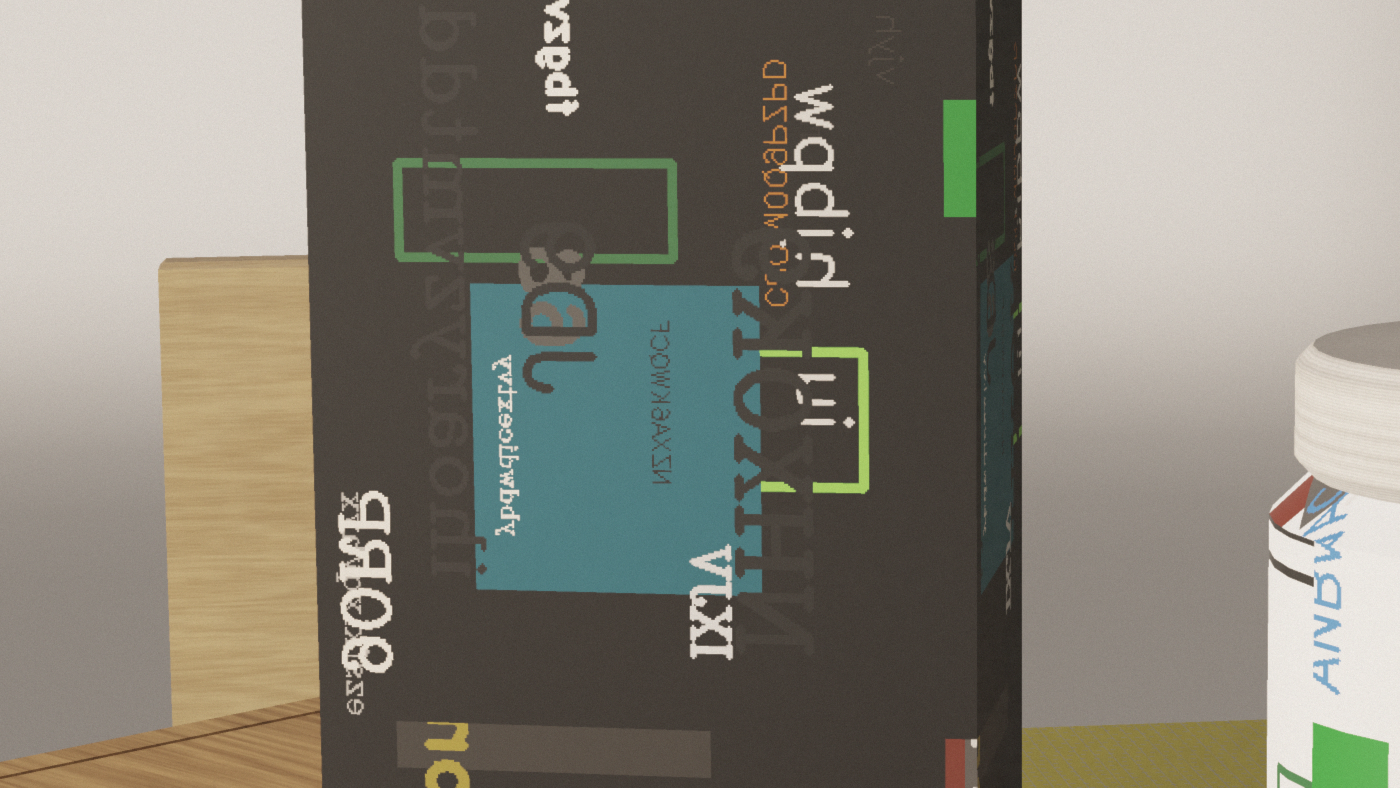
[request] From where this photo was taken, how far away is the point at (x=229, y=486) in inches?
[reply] 88.7
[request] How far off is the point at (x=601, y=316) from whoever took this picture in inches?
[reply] 22.7
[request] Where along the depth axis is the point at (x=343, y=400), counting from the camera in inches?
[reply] 23.1
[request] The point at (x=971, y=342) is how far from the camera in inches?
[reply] 22.3
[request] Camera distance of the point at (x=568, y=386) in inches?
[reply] 22.8
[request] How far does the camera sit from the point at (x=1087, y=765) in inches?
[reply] 201.3
